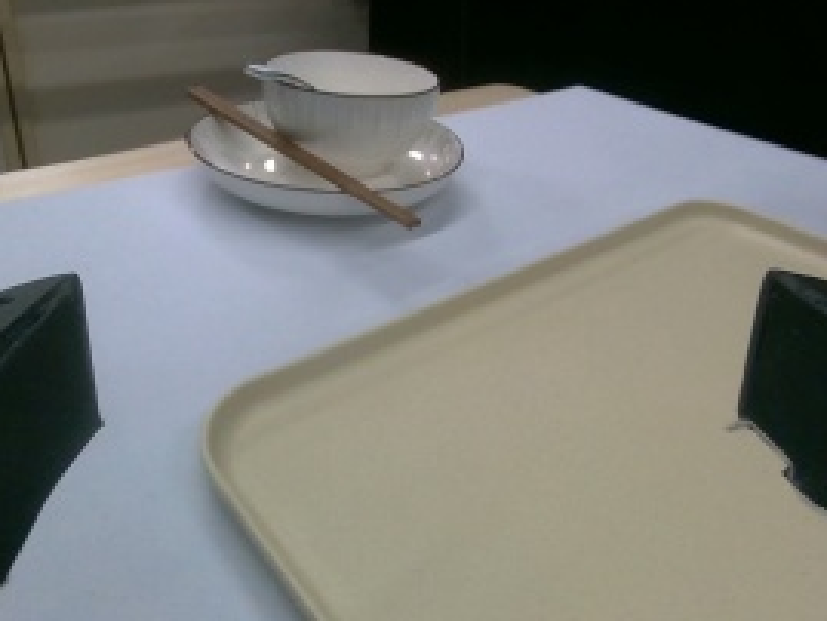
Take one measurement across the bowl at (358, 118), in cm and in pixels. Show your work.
Actual span ~ 10.3 cm
Edges: (262, 84), (425, 131)
Span in pixels = sqrt((425 - 262)**2 + (131 - 84)**2) = 170 px
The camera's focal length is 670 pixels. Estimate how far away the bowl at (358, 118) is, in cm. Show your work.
Distance from the camera = focal length * actual span / span in pixels = 670 * 10.3 / 170 = 40.6 cm
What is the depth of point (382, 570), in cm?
19.8
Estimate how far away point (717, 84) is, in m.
0.98
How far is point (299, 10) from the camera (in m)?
1.81
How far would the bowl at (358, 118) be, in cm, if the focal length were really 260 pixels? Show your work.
Distance from the camera = focal length * actual span / span in pixels = 260 * 10.3 / 170 = 15.8 cm
